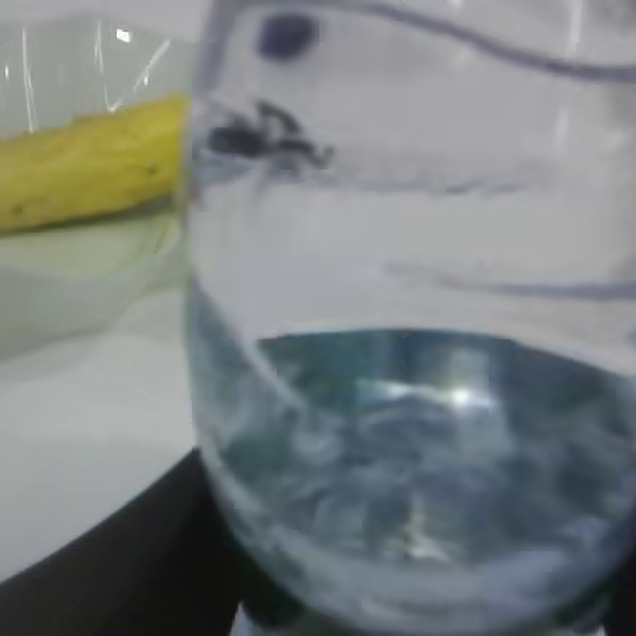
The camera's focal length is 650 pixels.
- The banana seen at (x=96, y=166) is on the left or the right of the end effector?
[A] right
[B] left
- B
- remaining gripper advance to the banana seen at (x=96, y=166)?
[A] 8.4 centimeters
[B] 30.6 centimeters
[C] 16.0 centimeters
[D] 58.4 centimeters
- C
